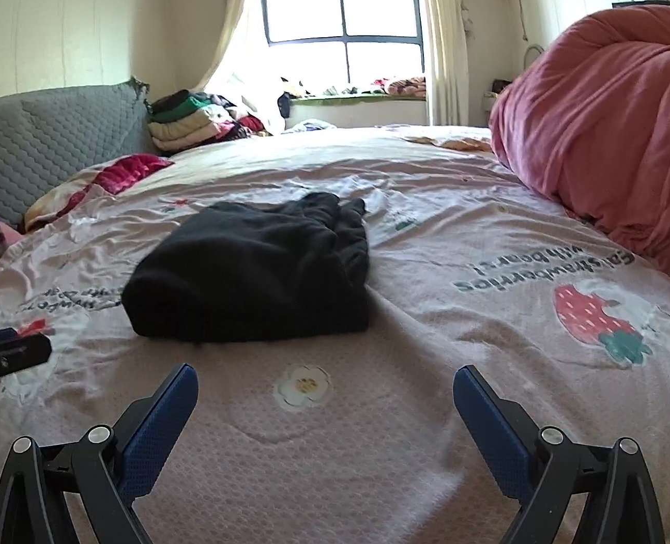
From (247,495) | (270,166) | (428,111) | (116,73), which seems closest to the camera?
(247,495)

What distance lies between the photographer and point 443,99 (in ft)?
8.140

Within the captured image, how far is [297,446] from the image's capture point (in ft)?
0.460

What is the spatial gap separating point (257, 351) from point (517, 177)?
0.619 m

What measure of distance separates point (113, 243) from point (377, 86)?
2963mm

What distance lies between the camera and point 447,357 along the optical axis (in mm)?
151

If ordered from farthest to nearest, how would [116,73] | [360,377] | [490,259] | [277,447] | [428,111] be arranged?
[428,111], [116,73], [490,259], [360,377], [277,447]

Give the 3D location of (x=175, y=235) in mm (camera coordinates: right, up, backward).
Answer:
(-143, 33, -259)

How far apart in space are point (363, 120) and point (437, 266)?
2.808m

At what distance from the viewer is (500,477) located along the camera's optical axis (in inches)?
2.59

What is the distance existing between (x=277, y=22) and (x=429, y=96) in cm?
189.0

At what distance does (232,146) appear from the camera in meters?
1.466

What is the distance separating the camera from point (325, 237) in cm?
22.6

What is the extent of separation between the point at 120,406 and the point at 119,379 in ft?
0.095

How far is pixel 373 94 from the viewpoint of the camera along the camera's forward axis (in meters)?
2.618

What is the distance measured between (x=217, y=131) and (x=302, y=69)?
6.019 feet

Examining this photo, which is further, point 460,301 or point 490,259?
point 490,259

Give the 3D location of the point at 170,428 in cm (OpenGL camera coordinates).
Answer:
(-5.1, -4.9, -8.1)

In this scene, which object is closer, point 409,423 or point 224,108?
point 409,423

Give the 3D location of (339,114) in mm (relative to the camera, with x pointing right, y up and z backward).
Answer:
(48, 1456, -2676)

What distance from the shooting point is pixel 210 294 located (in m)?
0.208

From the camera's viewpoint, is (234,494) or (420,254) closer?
(234,494)

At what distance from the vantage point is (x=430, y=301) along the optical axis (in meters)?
0.230
